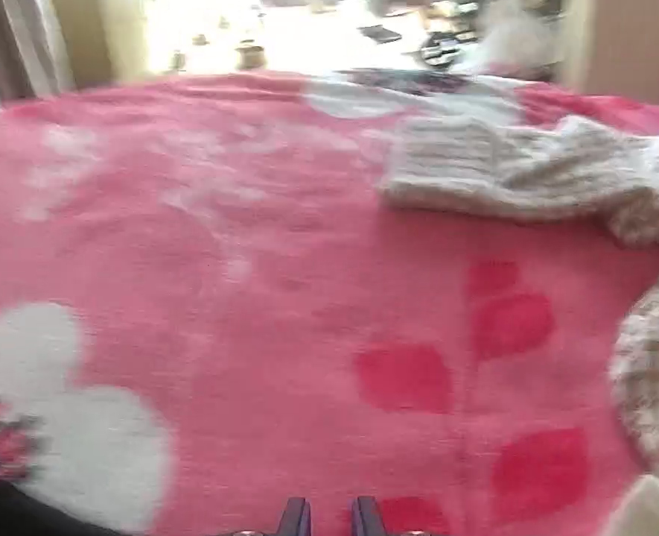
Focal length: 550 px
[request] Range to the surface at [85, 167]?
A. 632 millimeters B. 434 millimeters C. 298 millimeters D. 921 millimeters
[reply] B
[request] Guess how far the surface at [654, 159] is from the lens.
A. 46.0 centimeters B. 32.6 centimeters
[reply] B
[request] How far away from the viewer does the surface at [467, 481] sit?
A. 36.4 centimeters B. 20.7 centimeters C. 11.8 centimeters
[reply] B
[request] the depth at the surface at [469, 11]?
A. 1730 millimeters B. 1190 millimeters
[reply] A
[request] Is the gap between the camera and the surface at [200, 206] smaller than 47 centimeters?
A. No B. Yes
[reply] B
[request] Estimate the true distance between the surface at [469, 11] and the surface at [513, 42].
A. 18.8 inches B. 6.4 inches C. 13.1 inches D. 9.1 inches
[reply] C
